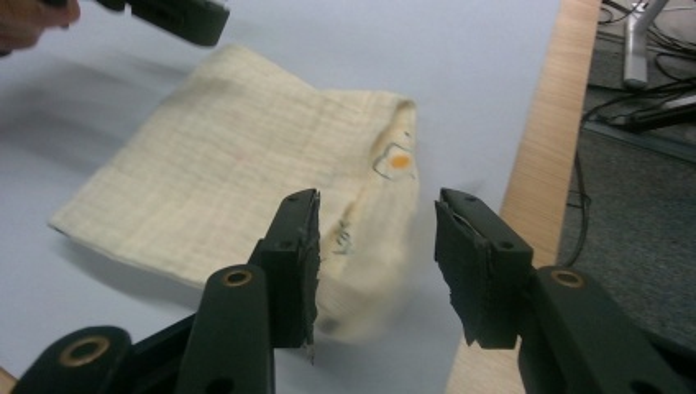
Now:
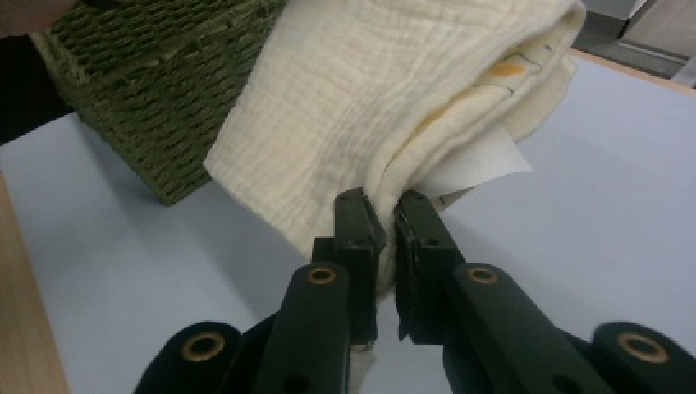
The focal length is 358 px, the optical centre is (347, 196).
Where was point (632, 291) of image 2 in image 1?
[299, 20]
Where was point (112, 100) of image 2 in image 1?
out of view
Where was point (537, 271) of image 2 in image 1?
[237, 22]
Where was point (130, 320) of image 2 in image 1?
out of view
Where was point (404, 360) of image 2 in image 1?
[129, 82]
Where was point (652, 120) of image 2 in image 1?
out of view
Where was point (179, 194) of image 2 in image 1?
out of view
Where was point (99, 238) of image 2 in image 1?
out of view
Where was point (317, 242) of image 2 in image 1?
on the gripper
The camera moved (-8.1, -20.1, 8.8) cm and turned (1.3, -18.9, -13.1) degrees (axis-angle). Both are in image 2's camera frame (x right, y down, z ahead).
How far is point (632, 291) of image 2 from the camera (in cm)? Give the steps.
Match in image 1: (299, 20)
Lens distortion: small
Without the rotation = (299, 20) rotated by (-1.3, 18.9, 13.1) degrees = (459, 32)
Shift in y = 32 - 291 = -259 px
Pixels from centre = 32 - 196 = -164 px
Depth = (focal length * move down - pixels from centre * move ahead) / shift = (358 * (-20.1) - (-164) * 8.8) / (-259) = (-7195.8 - (-1443.2)) / (-259) = -5752.6 / (-259) = 22.2 cm
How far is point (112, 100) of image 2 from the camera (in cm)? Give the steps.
Match in image 1: out of view, so can't triangulate
Depth ≈ 22.9 cm
